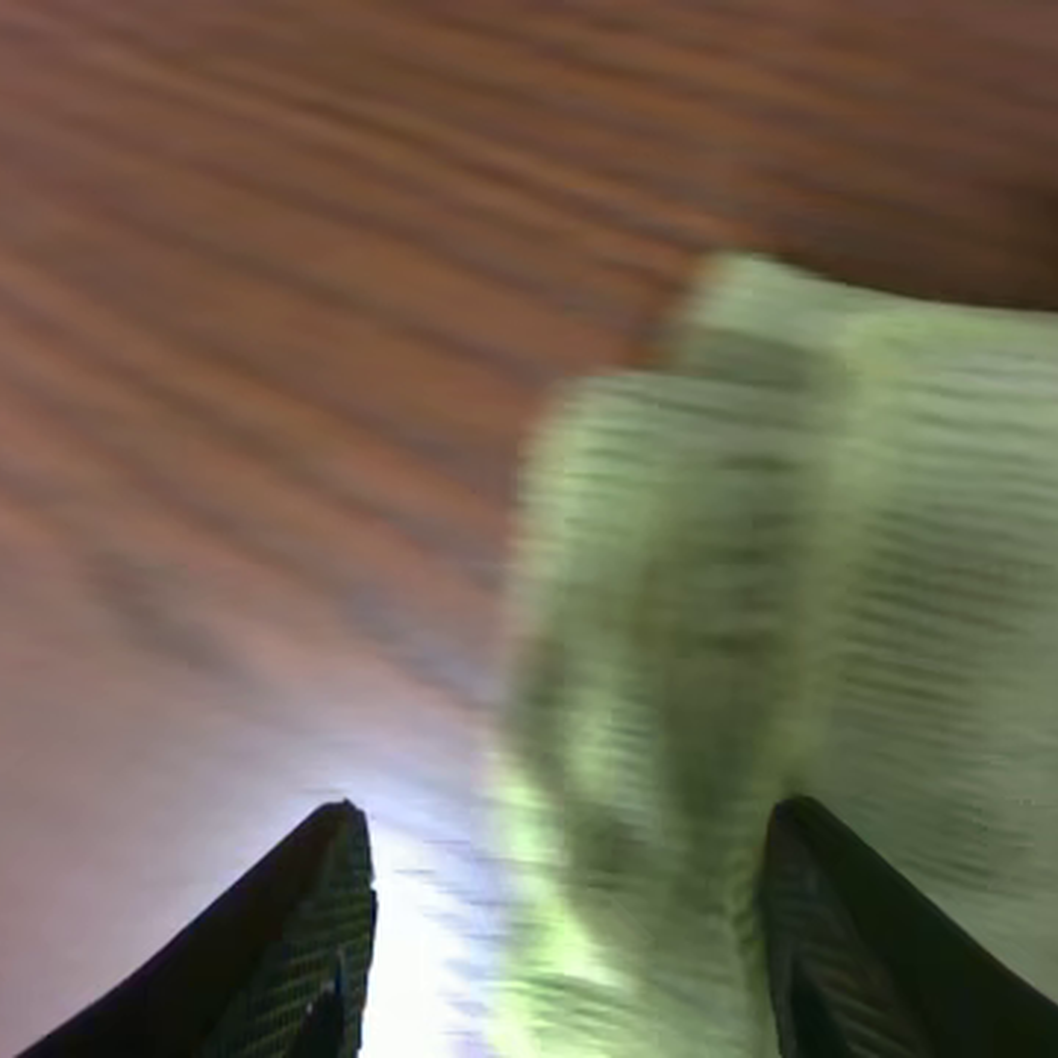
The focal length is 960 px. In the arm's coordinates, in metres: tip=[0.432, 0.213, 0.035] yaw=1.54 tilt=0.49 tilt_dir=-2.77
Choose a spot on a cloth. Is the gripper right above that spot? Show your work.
Cloth: pixel (1018, 577)
Spot straight below the gripper: (612, 781)
Gap right in the image ≈ 0.053 m
Gap up in the image ≈ 0.030 m
Image right, in the arm's axes = (cos(yaw), sin(yaw)) = (cos(1.54), sin(1.54)) = (0.031, 1.000)
Image up, in the arm's axes = (-sin(yaw), cos(yaw)) = (-1.000, 0.031)
Move = gap right × image right + gap up × image up = 0.053 × (0.031, 1.000) + 0.030 × (-1.000, 0.031) = (-0.028, 0.054) m
Target = tip + move = (0.432, 0.213) + (-0.028, 0.054) = (0.404, 0.267) m
Distance to move = √((-0.028)² + 0.054²) = 0.061 m
Lined up (within 0.02 m)? 0.061 ≥ 0.02, so no
